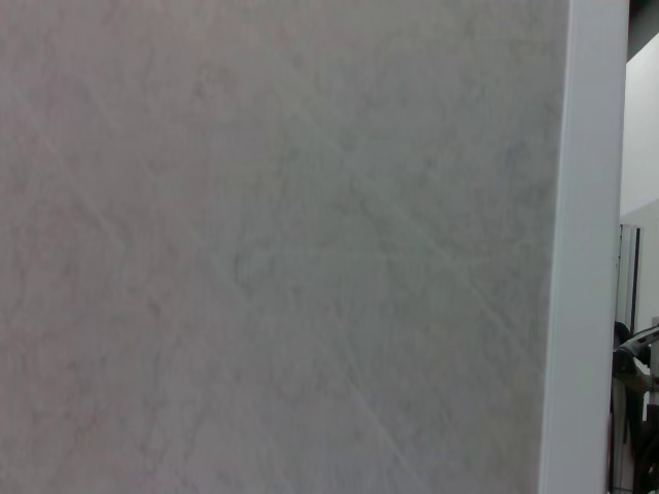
depth reading for the grey wall at (279,248) ... 61.4 cm.
point (487,395) distance to camera ... 59.4 cm.
depth at point (230,308) ... 60.5 cm.
